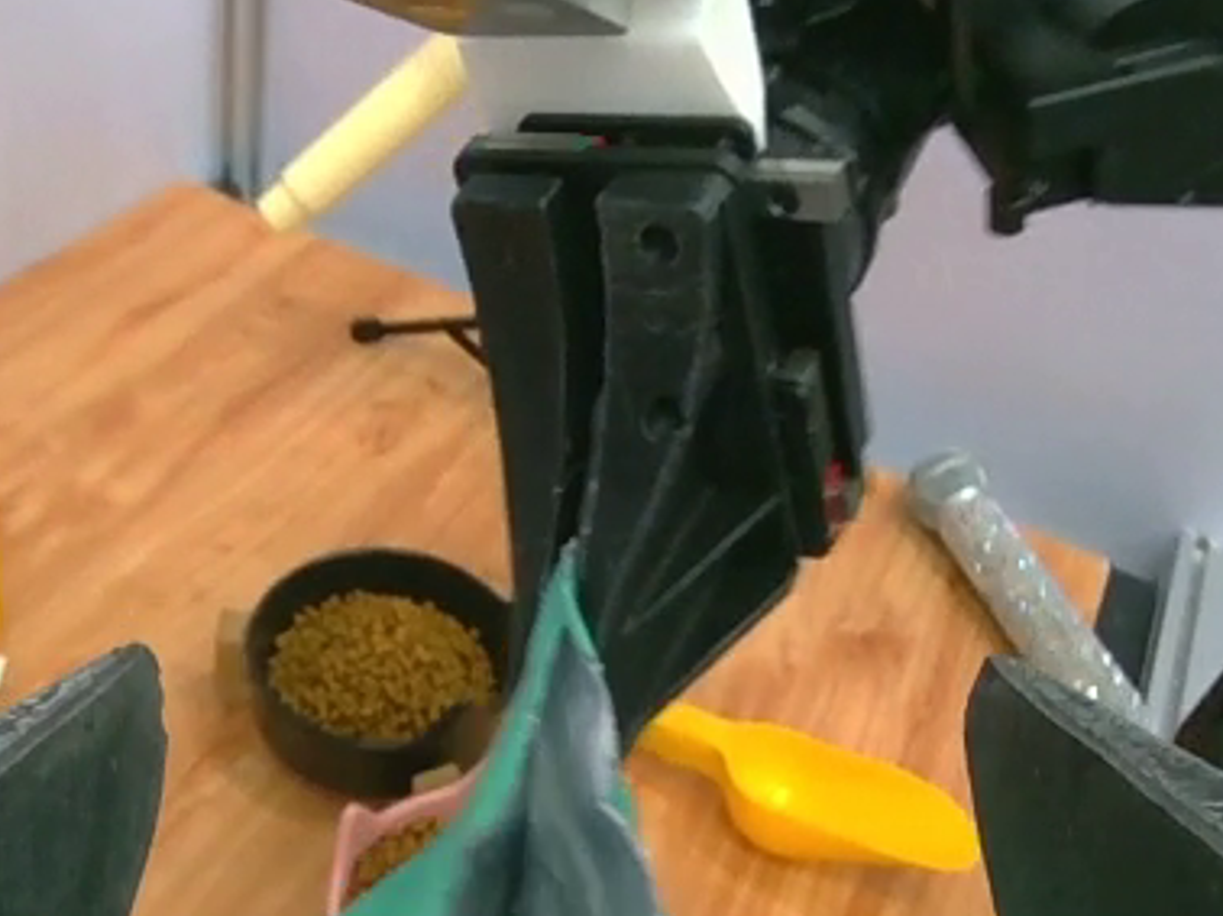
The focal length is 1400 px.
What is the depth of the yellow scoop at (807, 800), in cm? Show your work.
Actual size ≈ 5.4 cm
Edge pixels: (788, 856), (827, 746)
Size in the image = √((827 − 788)² + (856 − 746)²) = 117 px
Distance = focal length × actual size ÷ size in the image = 1400 × 5.4 ÷ 117 = 64.6 cm
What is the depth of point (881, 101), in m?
0.322
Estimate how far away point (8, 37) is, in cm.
82.4
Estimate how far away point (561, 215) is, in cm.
26.1
